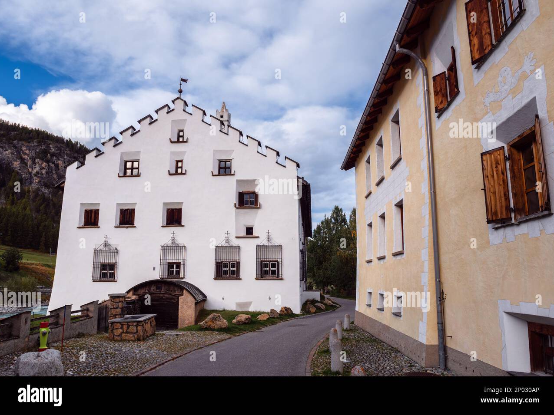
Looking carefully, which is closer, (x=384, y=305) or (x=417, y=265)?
(x=417, y=265)

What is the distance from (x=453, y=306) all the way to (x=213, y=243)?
1944 centimetres

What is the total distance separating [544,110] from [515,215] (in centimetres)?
155

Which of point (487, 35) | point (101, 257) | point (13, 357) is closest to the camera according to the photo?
point (487, 35)

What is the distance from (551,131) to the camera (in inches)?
193

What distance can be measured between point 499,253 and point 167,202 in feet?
75.9

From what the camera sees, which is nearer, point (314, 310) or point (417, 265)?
point (417, 265)

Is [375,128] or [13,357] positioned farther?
[375,128]

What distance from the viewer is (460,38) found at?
7.54m

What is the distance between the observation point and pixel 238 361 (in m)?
10.4

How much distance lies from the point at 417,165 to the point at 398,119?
2.95m

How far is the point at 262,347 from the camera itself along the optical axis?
1310 centimetres

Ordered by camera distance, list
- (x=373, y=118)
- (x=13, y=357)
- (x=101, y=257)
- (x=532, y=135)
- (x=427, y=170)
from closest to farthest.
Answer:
(x=532, y=135), (x=427, y=170), (x=13, y=357), (x=373, y=118), (x=101, y=257)

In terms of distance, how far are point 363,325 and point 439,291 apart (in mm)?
8353

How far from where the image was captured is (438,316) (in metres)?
8.30

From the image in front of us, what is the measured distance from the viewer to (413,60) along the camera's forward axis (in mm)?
10228

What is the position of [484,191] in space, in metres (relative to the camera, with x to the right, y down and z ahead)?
(3.40, -0.27, 6.42)

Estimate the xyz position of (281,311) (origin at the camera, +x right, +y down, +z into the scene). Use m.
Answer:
(0.27, 6.48, 24.41)

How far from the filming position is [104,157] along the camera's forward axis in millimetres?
27798

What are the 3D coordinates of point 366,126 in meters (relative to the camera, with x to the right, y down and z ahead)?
(3.42, -3.08, 14.95)

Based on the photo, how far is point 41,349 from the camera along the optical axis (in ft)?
24.7

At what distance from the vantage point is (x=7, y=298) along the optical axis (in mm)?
46469

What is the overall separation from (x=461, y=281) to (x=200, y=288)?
19914mm
